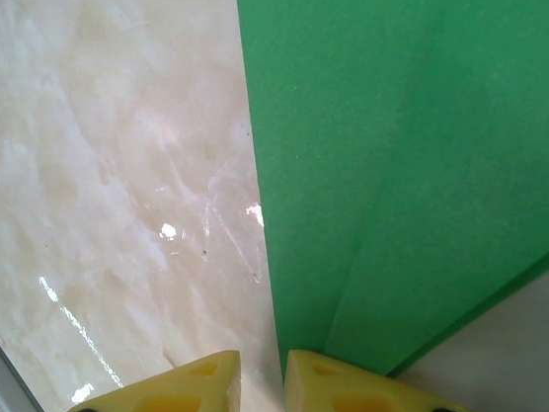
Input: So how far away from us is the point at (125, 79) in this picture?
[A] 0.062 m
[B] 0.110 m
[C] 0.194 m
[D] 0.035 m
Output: B
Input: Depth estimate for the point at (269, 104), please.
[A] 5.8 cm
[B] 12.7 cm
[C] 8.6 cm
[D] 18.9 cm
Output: C
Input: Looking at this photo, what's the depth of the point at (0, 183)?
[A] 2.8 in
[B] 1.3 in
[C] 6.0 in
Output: C
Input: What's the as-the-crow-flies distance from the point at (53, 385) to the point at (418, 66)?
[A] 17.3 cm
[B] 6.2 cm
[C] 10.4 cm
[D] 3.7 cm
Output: A
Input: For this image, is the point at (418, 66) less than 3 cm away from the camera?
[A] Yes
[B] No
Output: B
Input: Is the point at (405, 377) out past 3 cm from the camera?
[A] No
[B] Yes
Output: B
